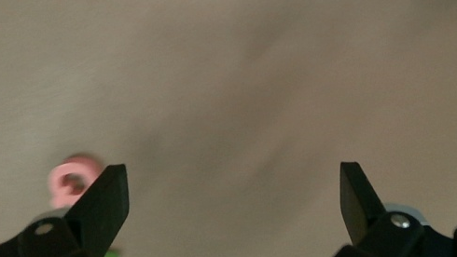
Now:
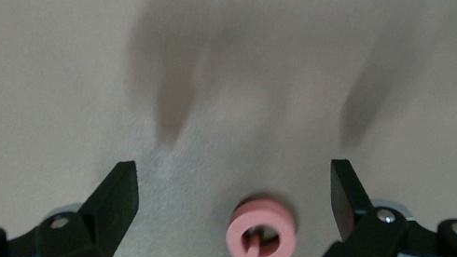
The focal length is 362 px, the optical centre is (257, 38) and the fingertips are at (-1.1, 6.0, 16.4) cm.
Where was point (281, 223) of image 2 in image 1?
[90, 175]
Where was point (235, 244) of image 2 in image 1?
[54, 180]
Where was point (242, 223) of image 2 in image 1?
[64, 168]
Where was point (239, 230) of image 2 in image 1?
[60, 173]
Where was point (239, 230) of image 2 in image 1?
[60, 173]
